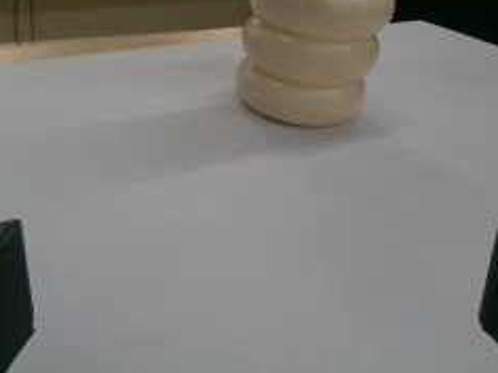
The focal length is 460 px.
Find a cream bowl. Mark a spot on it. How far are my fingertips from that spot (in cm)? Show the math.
Where the fingertips would meet: pixel (247, 235), depth ≈ 11.2 cm
Cream bowl: pixel (294, 104), depth ≈ 33.4 cm
Forward = object depth − fingertip depth = 33.4 − 11.2 = 22.2 cm
Right of the fingertips ≈ 5.4 cm
Down from the fingertips ≈ -9.2 cm
Distance = √(forward² + right² + down²) = √(22.2² + 5.4² + (-9.2)²) = 24.6 cm
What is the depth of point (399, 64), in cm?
50.6
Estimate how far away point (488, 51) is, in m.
0.574
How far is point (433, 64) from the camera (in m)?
0.517
